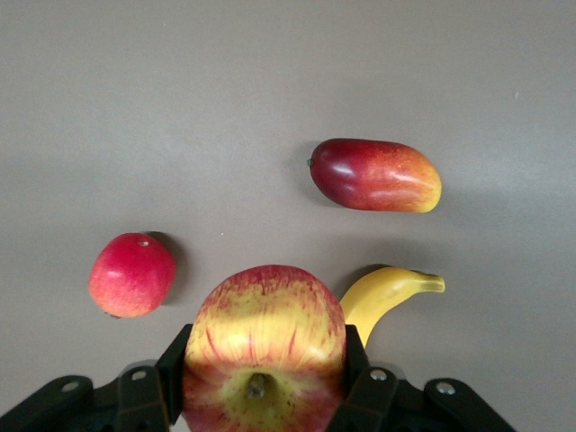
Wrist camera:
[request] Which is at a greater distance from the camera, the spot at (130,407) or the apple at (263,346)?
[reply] The apple at (263,346).
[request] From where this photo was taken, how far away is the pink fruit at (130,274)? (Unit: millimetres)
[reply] 310 mm.
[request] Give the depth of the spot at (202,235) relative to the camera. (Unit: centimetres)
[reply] 36.8 cm.
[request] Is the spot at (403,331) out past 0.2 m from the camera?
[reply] Yes.
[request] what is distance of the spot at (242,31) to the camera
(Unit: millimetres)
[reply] 340 mm.
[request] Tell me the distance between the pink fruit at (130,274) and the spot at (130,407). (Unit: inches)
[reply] 9.5 in.
